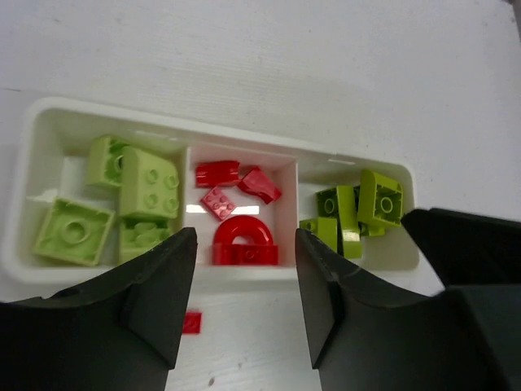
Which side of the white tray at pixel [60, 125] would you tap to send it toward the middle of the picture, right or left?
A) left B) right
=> A
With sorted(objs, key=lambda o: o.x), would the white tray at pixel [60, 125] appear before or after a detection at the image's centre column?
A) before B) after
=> A
